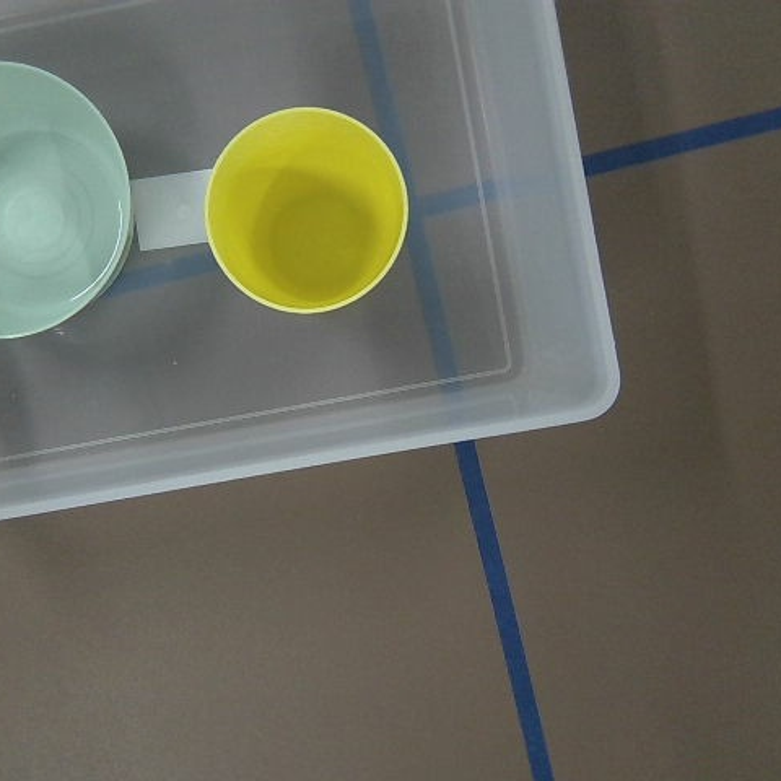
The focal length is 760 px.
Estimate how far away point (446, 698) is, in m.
0.37
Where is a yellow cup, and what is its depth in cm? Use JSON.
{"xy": [308, 191], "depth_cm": 35.5}
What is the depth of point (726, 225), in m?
0.36
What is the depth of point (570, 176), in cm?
26.8
